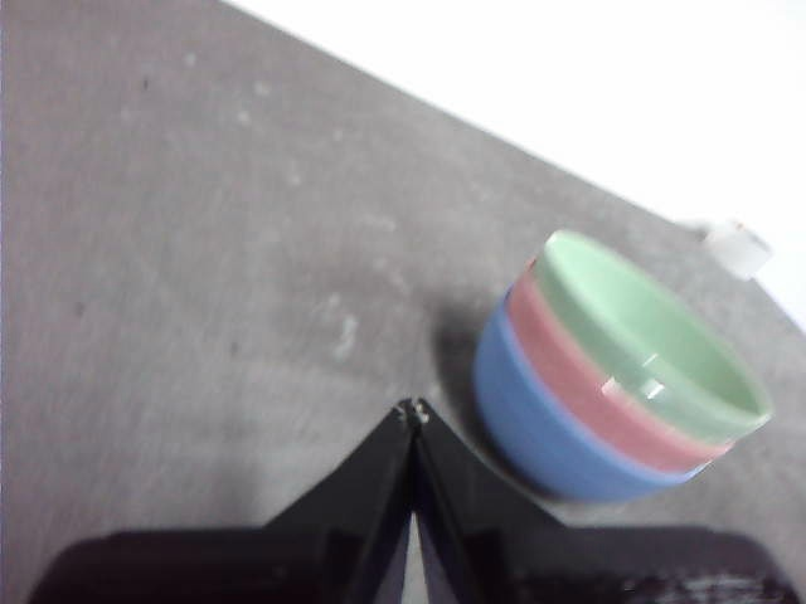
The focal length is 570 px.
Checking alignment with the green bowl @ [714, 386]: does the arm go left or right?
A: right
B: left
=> A
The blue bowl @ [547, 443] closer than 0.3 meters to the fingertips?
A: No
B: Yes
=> B
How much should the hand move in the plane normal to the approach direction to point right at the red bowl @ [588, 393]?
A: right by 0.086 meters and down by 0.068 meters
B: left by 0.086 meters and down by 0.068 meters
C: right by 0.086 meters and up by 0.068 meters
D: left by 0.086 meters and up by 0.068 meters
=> A
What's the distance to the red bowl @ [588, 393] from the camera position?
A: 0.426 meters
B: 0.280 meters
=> B
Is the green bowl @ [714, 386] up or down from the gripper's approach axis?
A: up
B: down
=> B
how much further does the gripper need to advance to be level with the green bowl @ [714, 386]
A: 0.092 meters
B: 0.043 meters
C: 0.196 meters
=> C
